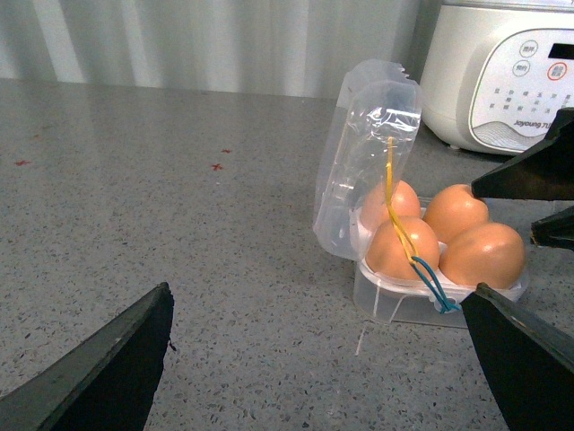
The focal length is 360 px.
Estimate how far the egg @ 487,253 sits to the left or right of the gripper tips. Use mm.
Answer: right: 105
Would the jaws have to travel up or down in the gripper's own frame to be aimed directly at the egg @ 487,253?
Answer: down
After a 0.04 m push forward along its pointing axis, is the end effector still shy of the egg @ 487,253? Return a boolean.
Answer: true
